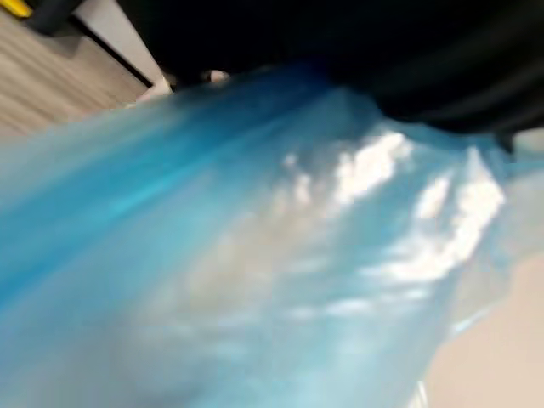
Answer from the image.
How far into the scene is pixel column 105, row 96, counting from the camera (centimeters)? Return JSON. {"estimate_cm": 110.1}
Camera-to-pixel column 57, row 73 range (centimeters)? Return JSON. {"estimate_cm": 93.6}
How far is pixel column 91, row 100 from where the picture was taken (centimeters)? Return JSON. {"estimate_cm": 101.3}
